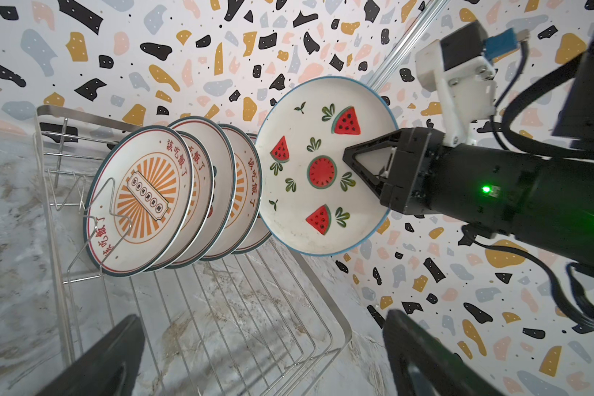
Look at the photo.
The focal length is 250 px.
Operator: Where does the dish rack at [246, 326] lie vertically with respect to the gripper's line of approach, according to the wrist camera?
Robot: Down 267 mm.
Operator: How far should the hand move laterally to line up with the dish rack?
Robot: Left 26 mm.
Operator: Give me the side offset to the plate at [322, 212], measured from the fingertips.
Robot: Right 74 mm.
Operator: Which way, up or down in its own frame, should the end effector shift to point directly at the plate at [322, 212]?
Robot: Down.
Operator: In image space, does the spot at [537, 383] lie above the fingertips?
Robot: No.
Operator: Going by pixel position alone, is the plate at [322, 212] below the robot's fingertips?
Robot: No.
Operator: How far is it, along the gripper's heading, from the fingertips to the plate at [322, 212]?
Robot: ~198 mm.
